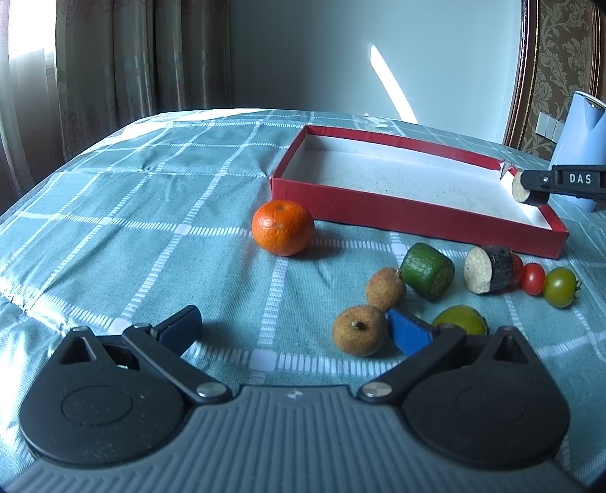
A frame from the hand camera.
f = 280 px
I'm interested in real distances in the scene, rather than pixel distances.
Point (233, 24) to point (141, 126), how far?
889 millimetres.
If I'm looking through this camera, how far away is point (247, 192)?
276 millimetres.
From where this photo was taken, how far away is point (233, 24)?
984 millimetres.
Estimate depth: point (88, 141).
676 millimetres.
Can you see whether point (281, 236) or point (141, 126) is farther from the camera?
Point (141, 126).
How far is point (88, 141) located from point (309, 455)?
977 millimetres.
